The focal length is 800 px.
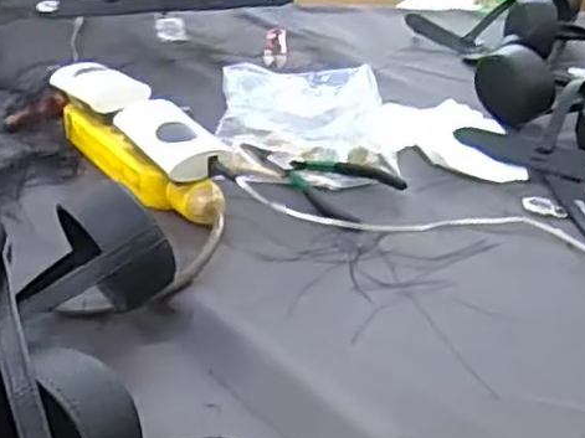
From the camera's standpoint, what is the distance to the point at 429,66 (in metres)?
0.901

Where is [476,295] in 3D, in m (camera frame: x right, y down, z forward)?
(0.126, 0.053, 0.541)

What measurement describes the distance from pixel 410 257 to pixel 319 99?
0.188 meters

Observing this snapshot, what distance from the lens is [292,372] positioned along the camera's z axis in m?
0.464

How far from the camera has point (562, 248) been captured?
0.600m

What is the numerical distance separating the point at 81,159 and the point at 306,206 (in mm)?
203

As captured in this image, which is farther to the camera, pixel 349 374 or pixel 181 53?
pixel 181 53

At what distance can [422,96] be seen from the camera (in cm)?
82.5

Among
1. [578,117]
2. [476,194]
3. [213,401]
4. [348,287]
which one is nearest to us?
[213,401]

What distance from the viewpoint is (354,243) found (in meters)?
0.590

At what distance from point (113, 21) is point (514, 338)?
64.3 centimetres

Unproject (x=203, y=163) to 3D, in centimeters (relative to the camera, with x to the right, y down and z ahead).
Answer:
(-6.6, -4.1, 58.9)

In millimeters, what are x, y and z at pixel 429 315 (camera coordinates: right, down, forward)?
(90, 64, 518)

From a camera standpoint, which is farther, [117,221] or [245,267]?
[245,267]

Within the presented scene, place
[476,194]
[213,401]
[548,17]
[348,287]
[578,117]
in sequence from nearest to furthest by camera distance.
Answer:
[213,401] → [348,287] → [476,194] → [578,117] → [548,17]

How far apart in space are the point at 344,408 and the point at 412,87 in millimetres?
486

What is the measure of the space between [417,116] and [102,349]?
40.5 centimetres

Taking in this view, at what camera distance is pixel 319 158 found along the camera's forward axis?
0.685m

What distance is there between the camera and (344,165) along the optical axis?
26.00 inches

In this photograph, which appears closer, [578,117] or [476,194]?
[476,194]

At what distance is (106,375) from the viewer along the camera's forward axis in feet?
1.179

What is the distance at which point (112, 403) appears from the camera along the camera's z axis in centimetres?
35.2

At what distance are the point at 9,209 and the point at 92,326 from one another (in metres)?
0.179
